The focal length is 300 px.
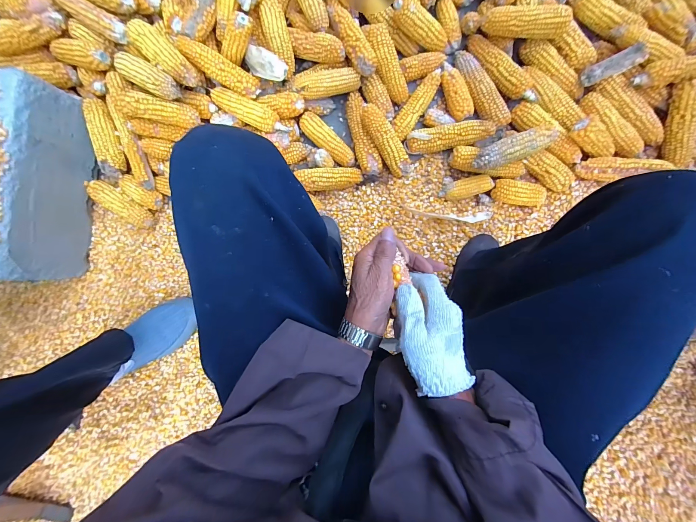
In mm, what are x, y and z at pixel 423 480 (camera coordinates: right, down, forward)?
(70, 202, 274)

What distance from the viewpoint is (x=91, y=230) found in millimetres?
714

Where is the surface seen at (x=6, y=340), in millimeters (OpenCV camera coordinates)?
(-816, 191, 713)

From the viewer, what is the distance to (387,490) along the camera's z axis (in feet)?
0.822

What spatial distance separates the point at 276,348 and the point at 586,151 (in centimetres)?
71.7

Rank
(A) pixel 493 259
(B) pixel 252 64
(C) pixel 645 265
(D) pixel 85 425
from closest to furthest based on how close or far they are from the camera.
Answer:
1. (C) pixel 645 265
2. (A) pixel 493 259
3. (B) pixel 252 64
4. (D) pixel 85 425

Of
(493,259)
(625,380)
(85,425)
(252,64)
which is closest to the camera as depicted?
(625,380)

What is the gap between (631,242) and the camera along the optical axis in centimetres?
23.8

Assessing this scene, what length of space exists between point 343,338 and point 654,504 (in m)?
0.855

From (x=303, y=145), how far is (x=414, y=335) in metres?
0.521

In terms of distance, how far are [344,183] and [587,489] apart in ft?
2.789

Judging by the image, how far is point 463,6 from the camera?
658 mm

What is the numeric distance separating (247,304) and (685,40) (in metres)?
0.905

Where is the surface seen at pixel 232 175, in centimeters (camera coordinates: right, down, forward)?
(-9.3, -6.9, 24.2)

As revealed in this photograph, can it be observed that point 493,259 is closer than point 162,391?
Yes

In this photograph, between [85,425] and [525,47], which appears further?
[85,425]

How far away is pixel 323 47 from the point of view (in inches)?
23.62

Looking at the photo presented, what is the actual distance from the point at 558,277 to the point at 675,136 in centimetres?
59.7

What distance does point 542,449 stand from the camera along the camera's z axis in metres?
0.255

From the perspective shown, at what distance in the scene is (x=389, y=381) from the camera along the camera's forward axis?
0.312 meters

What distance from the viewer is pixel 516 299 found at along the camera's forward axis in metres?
0.322

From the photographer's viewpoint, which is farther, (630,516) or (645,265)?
(630,516)

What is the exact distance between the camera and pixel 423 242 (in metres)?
0.645
